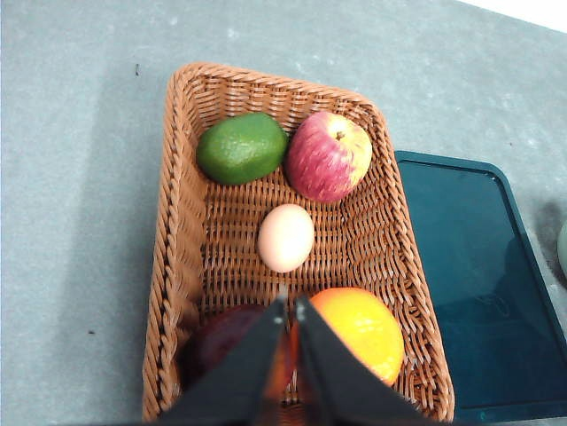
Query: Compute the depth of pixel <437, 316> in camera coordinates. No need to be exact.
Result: The camera is 37 cm from pixel <437, 316>.
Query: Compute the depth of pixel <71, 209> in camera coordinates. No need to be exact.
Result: The camera is 31 cm from pixel <71, 209>.
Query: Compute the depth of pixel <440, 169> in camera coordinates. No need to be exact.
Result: The camera is 47 cm from pixel <440, 169>.
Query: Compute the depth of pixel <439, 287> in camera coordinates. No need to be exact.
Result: The camera is 39 cm from pixel <439, 287>.
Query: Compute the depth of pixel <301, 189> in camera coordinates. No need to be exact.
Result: The camera is 35 cm from pixel <301, 189>.
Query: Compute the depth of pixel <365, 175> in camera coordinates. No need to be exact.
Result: The camera is 37 cm from pixel <365, 175>.
